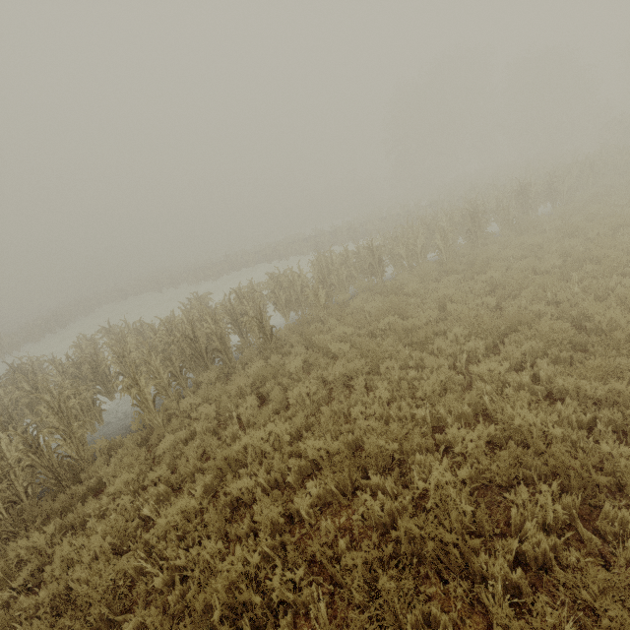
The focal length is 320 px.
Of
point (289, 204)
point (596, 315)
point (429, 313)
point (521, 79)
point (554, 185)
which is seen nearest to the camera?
point (596, 315)

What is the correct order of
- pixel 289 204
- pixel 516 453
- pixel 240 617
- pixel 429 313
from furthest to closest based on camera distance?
pixel 289 204
pixel 429 313
pixel 516 453
pixel 240 617

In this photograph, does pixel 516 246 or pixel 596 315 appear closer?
pixel 596 315

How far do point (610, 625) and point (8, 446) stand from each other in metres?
9.57

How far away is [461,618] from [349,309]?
781 cm

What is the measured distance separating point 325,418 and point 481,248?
1005cm

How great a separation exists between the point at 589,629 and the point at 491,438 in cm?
220

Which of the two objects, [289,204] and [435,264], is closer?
[435,264]

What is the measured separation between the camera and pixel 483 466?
12.9ft

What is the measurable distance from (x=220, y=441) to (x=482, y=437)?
4.47 metres

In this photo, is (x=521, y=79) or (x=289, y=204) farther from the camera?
(x=289, y=204)

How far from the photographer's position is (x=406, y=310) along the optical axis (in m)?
8.91

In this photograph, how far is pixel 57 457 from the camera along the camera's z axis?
6.12m

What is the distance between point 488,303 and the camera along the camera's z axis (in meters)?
7.83

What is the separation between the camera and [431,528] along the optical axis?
298 centimetres

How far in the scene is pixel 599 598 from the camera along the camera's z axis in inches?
97.5

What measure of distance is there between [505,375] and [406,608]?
3.67 meters

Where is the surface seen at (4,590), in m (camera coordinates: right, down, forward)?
(-4.31, 3.82, 4.37)

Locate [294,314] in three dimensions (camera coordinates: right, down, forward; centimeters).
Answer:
(-84, -2, 1312)

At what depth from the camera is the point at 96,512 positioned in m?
5.25

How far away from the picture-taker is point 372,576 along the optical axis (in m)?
3.19
